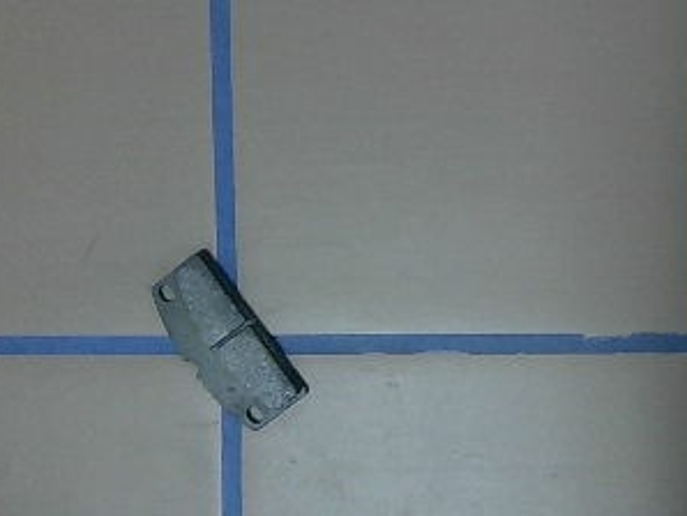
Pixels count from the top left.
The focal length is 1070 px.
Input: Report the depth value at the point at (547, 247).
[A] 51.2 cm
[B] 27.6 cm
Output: [A] 51.2 cm
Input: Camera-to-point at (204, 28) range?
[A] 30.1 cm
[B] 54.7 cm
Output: [B] 54.7 cm
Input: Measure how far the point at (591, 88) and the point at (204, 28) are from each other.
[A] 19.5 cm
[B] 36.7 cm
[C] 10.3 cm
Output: [A] 19.5 cm
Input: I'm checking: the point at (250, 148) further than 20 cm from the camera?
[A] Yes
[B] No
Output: [A] Yes
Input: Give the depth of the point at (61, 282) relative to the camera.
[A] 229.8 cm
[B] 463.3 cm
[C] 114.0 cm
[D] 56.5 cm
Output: [D] 56.5 cm
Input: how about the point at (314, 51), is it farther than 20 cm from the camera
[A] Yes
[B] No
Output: [A] Yes
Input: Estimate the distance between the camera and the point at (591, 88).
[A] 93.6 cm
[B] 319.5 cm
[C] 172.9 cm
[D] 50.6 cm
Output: [D] 50.6 cm
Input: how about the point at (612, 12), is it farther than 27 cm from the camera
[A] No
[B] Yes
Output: [B] Yes
